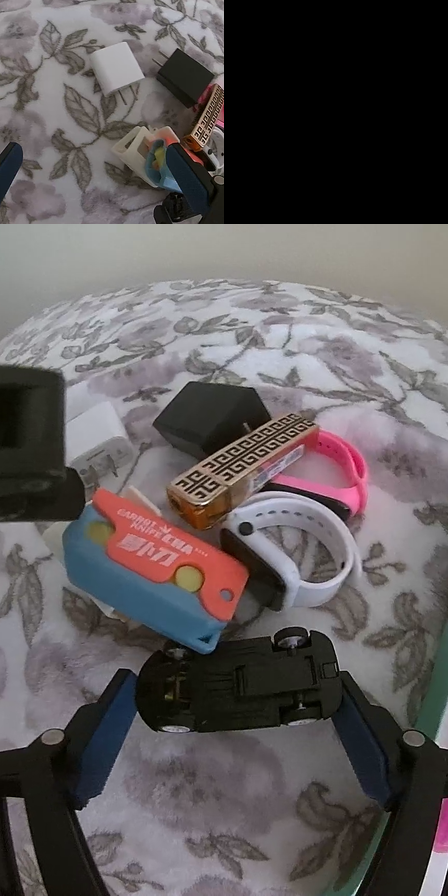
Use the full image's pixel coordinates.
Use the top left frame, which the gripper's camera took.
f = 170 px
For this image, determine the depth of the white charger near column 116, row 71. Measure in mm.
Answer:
153mm
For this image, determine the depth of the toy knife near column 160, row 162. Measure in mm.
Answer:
119mm
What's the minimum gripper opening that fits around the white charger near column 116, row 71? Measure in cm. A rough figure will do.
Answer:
4cm
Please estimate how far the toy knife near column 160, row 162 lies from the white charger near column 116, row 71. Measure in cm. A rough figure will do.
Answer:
9cm
